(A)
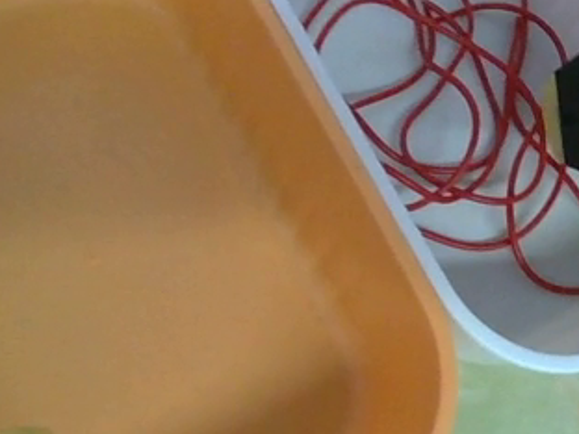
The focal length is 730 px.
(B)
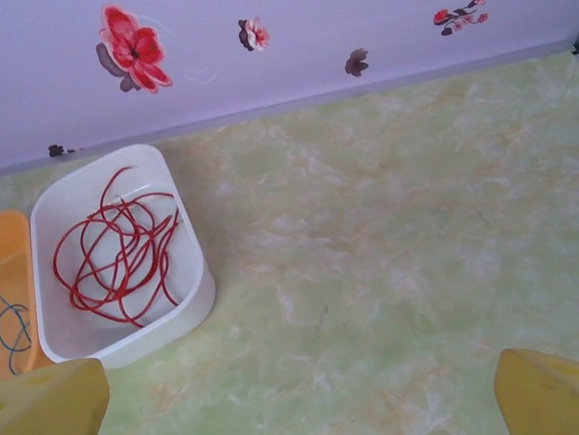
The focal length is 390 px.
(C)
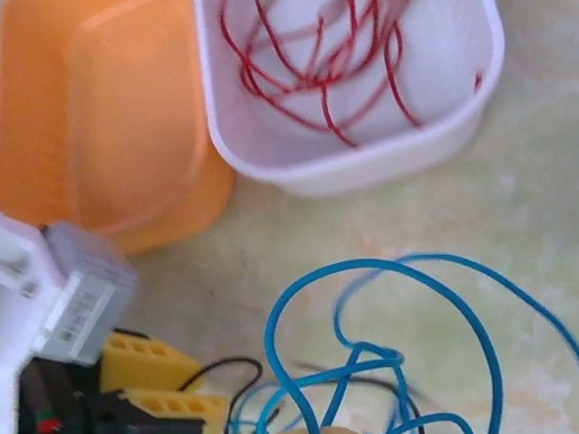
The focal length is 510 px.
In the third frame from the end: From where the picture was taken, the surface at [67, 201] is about 11.0 inches away.
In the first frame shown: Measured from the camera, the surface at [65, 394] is 10.2 inches away.
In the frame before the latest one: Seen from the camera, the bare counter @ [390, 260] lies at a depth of 15.3 inches.
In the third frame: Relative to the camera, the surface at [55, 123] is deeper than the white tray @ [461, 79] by 3.9 inches.
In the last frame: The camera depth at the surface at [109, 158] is 15.8 inches.
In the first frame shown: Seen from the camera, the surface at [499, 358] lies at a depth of 9.0 inches.
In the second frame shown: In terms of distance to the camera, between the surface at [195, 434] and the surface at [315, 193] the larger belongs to the surface at [315, 193].
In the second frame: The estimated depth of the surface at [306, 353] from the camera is 14.0 inches.
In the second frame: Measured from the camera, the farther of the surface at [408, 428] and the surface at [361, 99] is the surface at [361, 99].
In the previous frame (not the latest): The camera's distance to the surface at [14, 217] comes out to 17.9 inches.
